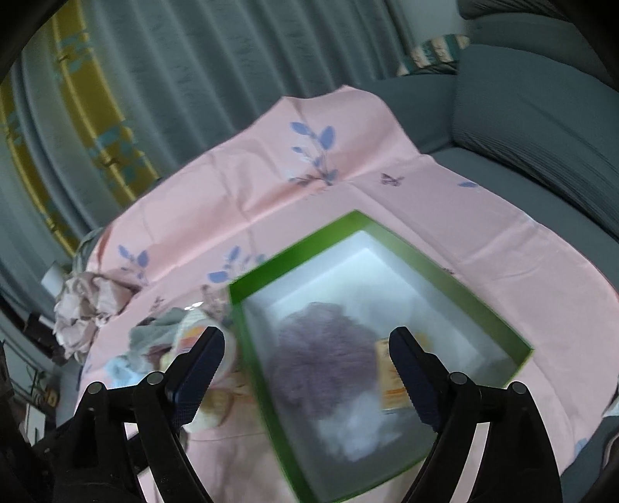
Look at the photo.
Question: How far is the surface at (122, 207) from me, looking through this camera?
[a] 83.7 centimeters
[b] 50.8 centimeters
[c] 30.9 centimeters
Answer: [a] 83.7 centimeters

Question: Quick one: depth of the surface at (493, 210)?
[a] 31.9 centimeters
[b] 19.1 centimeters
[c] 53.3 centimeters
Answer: [a] 31.9 centimeters

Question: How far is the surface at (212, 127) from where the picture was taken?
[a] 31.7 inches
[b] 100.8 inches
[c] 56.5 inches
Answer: [a] 31.7 inches

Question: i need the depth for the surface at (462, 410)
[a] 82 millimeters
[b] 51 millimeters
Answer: [b] 51 millimeters

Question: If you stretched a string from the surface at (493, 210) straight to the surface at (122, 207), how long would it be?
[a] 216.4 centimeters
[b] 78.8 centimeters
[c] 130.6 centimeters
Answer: [c] 130.6 centimeters

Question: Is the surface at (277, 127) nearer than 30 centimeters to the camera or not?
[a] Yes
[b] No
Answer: [b] No

